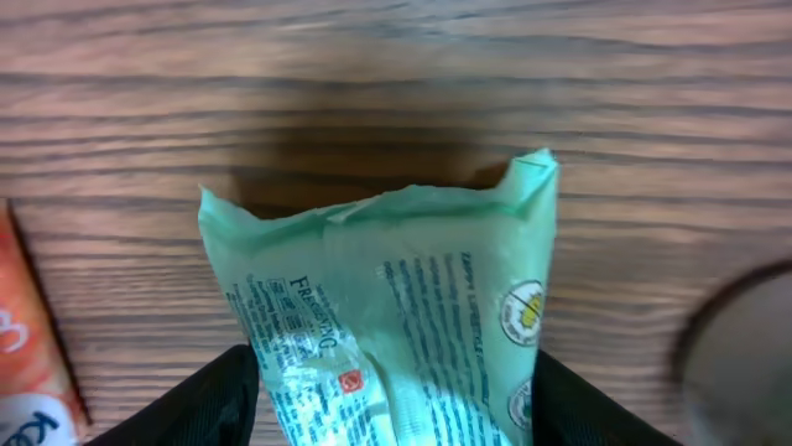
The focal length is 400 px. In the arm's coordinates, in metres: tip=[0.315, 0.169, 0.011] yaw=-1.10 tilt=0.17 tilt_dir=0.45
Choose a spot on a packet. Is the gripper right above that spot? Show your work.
Packet: at (42, 415)
Going straight down, the gripper lands at: (392, 329)
Offset right in the picture ≈ -0.096 m
Offset up in the picture ≈ -0.022 m
Picture right, in the arm's axes = (cos(yaw), sin(yaw)) = (cos(-1.10), sin(-1.10)) = (0.454, -0.891)
Picture up, in the arm's axes = (-sin(yaw), cos(yaw)) = (0.891, 0.454)
Move = offset right * picture right + offset up * picture up = -0.096 * (0.454, -0.891) + (-0.022) * (0.891, 0.454) = (-0.063, 0.076) m
Goal = tip + move = (0.315, 0.169) + (-0.063, 0.076) = (0.252, 0.245) m
Distance to move = sqrt((-0.063)^2 + 0.076^2) = 0.099 m
Lined up (within 0.02 m)? 0.099 >= 0.02, so no
